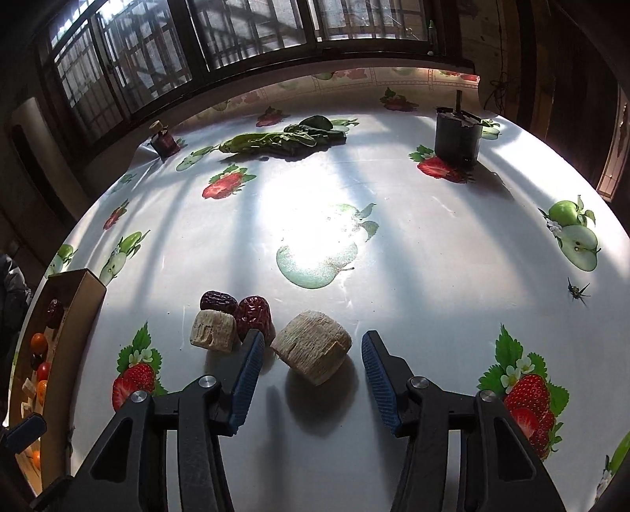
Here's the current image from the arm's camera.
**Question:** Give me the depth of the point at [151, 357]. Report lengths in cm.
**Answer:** approx. 14.9 centimeters

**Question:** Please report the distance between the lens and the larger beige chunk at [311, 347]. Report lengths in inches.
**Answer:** approx. 4.2 inches

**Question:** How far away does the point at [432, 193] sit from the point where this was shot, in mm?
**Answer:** approx. 201 millimeters

